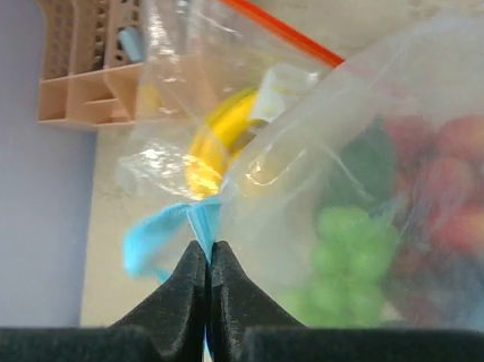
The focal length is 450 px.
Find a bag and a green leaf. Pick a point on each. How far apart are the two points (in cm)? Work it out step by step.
Bag: pixel (365, 206), depth ≈ 31.3 cm
Green leaf: pixel (359, 181), depth ≈ 31.0 cm
Offset across the image ≈ 1.8 cm
Depth offset = 31.3 - 31.0 = 0.3 cm
Total distance = √(offset across the image² + depth offset²) = √(1.8² + 0.3²) = 1.8 cm
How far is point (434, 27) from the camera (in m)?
0.407
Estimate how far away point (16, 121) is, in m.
0.669
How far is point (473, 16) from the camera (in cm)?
39.8
